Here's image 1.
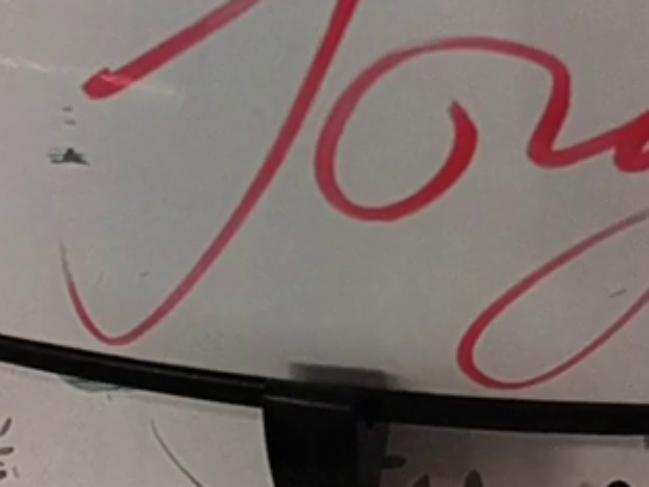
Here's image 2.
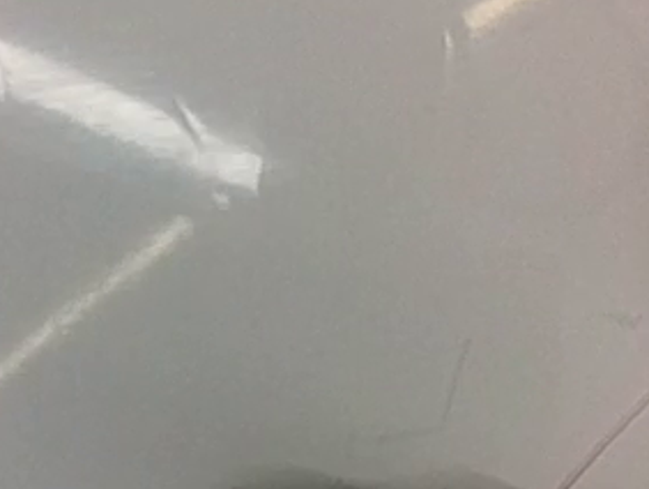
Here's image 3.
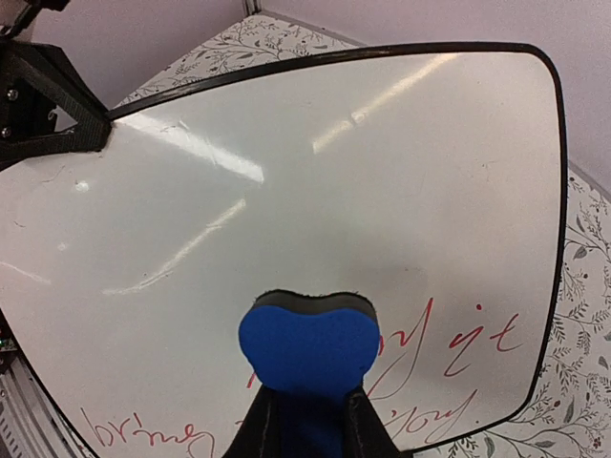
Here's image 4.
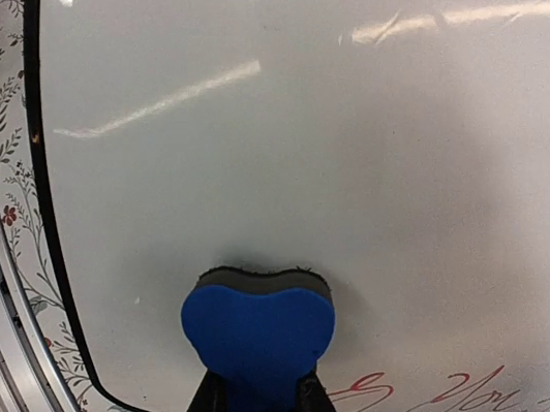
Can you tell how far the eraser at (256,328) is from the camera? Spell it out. Eight centimetres.
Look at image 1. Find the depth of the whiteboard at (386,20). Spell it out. Seven centimetres.
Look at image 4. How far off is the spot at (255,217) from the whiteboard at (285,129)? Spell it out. Three centimetres.
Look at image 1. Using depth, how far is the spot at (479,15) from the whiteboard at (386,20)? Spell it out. One centimetre.
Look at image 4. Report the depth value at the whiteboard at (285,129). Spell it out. Nine centimetres.
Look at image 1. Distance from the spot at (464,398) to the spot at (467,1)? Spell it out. Five centimetres.
